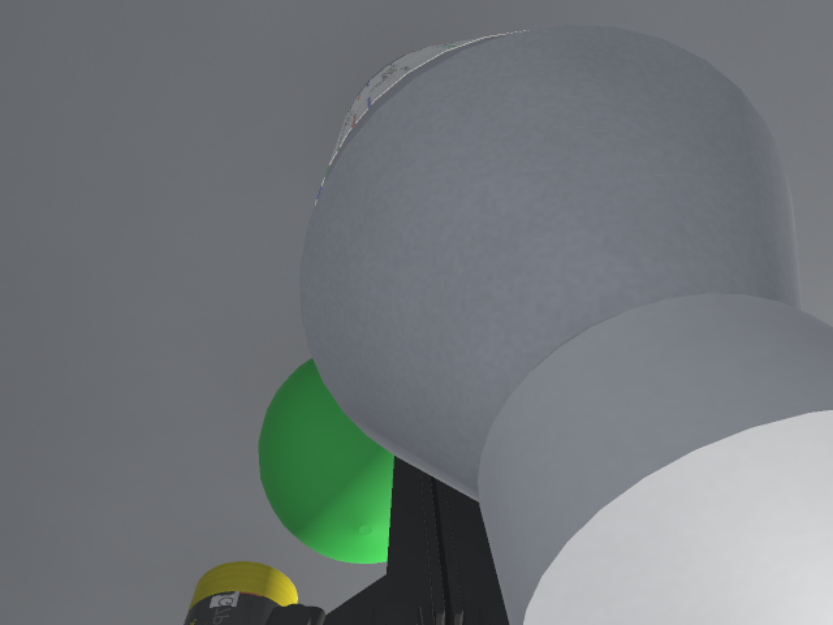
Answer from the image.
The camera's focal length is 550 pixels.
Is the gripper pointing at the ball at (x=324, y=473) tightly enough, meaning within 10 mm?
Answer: Nope.
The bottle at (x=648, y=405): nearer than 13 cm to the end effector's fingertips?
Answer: Yep.
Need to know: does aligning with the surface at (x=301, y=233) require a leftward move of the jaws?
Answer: Yep.
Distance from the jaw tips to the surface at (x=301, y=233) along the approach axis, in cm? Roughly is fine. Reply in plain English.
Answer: The fingertips would draw level with the surface at (x=301, y=233) after a forward move of 7 cm.
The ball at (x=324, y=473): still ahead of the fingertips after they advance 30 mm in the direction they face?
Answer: Nope.
